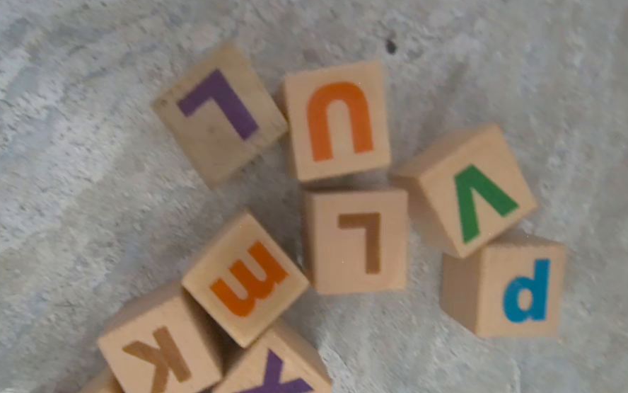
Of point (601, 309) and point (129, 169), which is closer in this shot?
point (129, 169)

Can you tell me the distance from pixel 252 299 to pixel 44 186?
83 millimetres

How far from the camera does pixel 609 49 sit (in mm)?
192

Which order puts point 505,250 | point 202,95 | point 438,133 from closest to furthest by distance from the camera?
point 202,95, point 505,250, point 438,133

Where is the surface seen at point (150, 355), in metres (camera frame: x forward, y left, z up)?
(0.141, 0.052, -0.047)

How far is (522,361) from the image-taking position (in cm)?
19.8

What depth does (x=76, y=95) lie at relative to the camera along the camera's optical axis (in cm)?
16.0

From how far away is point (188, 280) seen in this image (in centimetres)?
14.2

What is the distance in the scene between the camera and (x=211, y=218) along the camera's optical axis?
170mm

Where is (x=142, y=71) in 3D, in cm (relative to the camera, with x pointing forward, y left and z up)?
(16.3, 6.0, 3.9)

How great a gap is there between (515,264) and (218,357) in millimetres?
102

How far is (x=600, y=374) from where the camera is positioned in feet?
0.670

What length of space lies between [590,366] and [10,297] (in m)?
0.231

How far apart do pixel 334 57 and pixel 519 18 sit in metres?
0.069

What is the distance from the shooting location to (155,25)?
0.163m

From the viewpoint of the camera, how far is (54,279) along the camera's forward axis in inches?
6.39

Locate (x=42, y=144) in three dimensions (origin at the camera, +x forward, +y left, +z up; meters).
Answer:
(0.159, 0.094, 0.016)

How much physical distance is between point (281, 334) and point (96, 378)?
72 millimetres

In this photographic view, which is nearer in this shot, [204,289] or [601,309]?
[204,289]

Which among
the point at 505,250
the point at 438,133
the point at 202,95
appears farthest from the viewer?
the point at 438,133

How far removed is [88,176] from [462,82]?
13.8cm

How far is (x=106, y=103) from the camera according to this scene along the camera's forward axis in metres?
0.162
